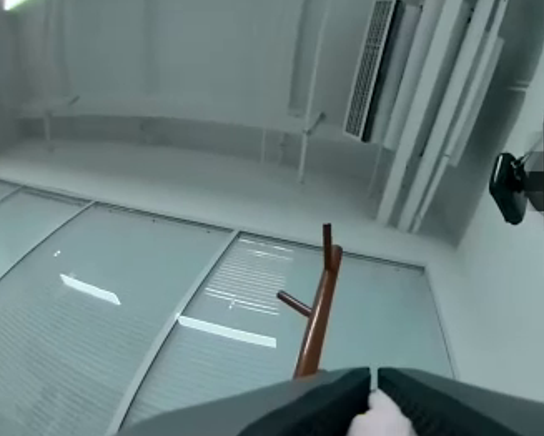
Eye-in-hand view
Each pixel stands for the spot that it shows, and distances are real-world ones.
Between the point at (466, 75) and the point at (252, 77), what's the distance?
They're about 60.1 in apart.

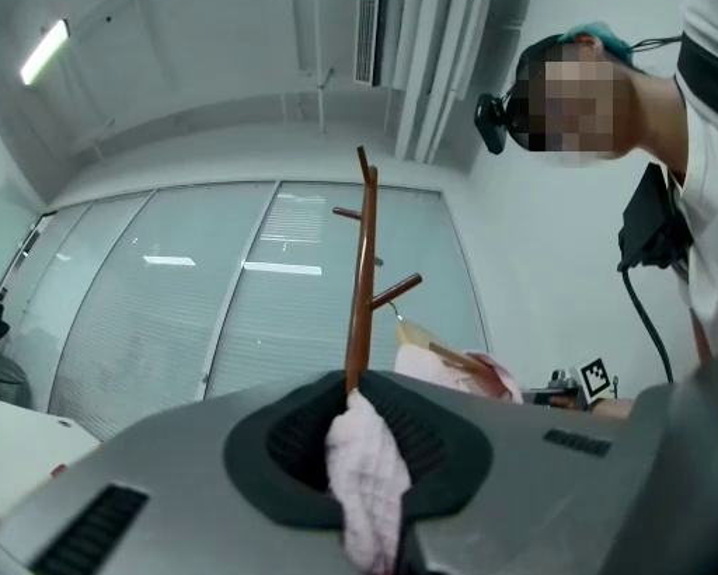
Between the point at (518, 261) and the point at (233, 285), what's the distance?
They're about 53.3 in apart.

